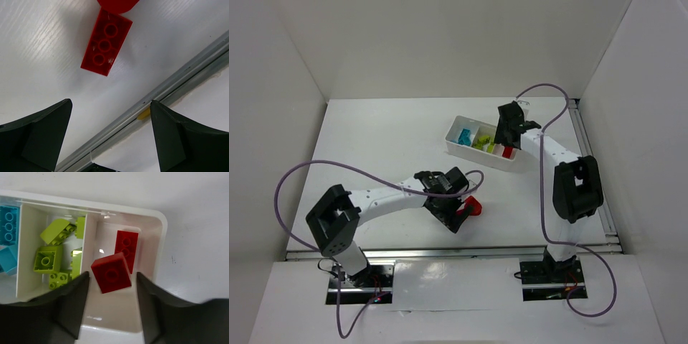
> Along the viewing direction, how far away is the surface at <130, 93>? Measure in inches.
8.2 inches.
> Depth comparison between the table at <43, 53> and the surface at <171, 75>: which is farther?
The surface at <171, 75>.
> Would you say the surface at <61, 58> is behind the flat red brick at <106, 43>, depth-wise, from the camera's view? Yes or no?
Yes.
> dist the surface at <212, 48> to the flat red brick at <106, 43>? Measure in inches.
5.6 inches.
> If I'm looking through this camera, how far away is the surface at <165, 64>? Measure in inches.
7.4 inches.
